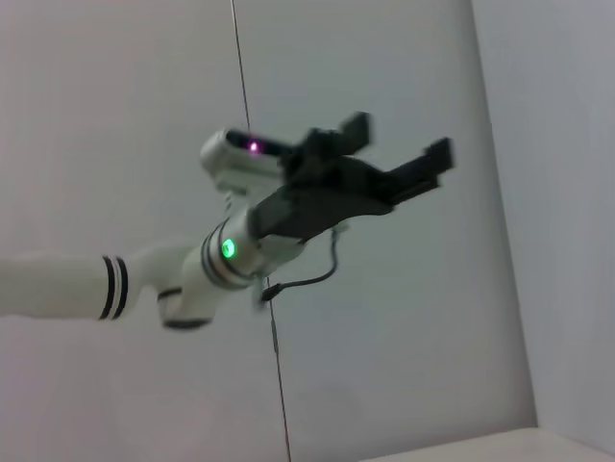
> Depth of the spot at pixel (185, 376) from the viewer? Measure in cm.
The spot at pixel (185, 376) sits 82.9 centimetres from the camera.
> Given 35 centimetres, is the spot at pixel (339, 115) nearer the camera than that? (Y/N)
N
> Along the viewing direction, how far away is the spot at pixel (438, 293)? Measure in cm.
Looking through the camera, the spot at pixel (438, 293) is about 90.7 centimetres away.
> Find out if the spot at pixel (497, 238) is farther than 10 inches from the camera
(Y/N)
Y
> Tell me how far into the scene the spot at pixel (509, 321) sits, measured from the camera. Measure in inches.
Measured from the camera, the spot at pixel (509, 321) is 36.6 inches away.
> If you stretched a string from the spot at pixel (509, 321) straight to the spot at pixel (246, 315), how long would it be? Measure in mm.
As the crow flies, the spot at pixel (509, 321) to the spot at pixel (246, 315) is 417 millimetres.
